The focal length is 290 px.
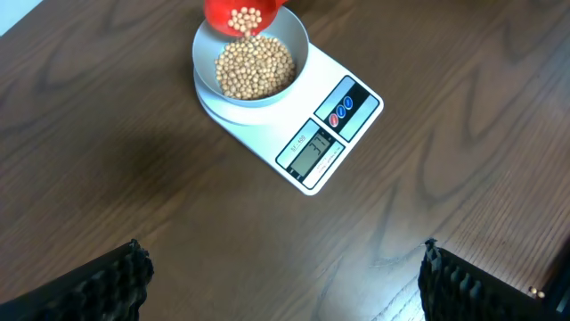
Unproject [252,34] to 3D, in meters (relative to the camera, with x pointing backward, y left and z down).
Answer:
(-0.278, 0.033, -0.121)

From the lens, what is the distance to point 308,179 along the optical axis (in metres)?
0.33

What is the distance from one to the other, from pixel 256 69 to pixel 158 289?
0.892 ft

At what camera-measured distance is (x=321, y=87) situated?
353 mm

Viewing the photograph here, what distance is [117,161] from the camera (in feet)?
1.17

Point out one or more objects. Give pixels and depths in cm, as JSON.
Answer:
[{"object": "scoop", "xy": [240, 13], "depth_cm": 26.3}, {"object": "bowl", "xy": [294, 40], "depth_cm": 32.3}, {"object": "scale", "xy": [357, 102], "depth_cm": 35.4}]

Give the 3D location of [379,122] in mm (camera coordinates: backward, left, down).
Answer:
(-368, -119, -48)

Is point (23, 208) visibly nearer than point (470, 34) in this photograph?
Yes

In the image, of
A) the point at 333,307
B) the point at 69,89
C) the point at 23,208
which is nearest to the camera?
the point at 333,307

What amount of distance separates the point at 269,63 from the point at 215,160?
0.436ft

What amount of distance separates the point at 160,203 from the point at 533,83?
507 millimetres

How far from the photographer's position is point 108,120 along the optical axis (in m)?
0.37

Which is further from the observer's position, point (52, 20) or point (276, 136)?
point (52, 20)

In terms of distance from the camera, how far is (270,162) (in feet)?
1.09

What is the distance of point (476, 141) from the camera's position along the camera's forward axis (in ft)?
1.19

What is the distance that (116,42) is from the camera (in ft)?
1.29

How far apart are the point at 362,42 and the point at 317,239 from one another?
0.879 ft

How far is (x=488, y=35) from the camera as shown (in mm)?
398
